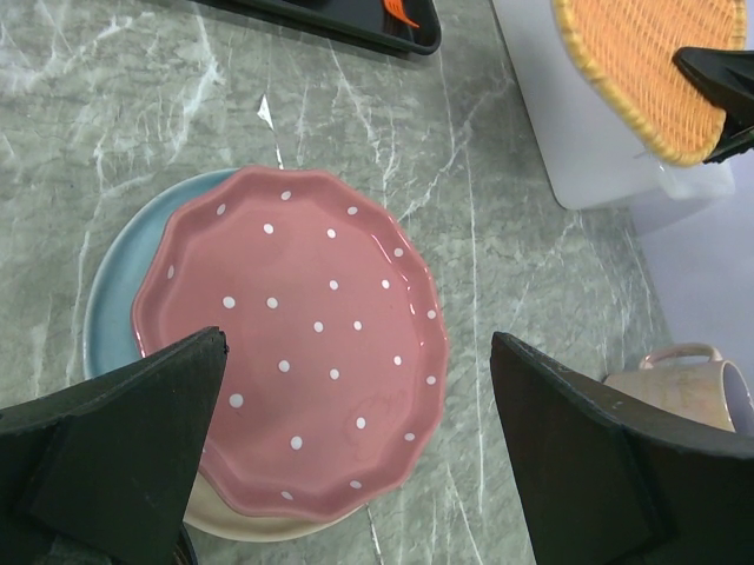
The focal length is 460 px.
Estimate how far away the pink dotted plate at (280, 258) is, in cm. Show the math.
True span: about 18.7 cm
Edges: (221, 185), (376, 495)
Apparent span = sqrt((376 - 221)^2 + (495 - 185)^2) = 347 px
Depth = focal length * true span / apparent span = 460 * 18.7 / 347 = 24.8 cm
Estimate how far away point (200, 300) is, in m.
0.232
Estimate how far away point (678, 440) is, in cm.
6.3
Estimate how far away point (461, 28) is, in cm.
51.1
